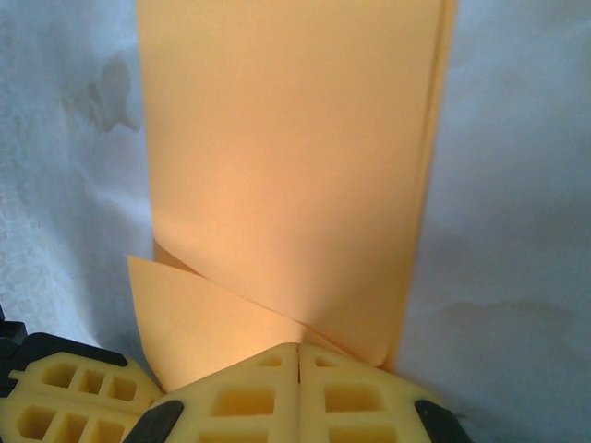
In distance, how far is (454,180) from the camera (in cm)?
6.2

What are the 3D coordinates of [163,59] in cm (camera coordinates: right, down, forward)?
(-4.2, -5.2, 11.4)

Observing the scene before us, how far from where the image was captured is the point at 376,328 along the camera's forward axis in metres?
0.078

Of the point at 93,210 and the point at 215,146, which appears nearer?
the point at 215,146

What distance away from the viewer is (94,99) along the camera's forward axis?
15.3 cm

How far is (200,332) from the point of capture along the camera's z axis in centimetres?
12.5

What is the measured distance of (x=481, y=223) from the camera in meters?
0.060

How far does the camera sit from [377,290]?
0.076m

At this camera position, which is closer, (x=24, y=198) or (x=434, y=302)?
(x=434, y=302)

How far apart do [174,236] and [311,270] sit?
61 mm

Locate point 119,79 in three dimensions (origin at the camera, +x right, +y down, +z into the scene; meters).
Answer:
(-0.066, -0.055, 0.136)

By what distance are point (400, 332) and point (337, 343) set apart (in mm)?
18

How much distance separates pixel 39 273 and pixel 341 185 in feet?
0.937

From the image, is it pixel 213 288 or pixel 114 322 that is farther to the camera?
pixel 114 322

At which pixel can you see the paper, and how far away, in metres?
(286, 166), 0.087 metres

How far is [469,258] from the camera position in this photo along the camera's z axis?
63mm

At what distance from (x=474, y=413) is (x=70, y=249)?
0.718 feet

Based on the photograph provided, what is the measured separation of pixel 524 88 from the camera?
5.3 cm
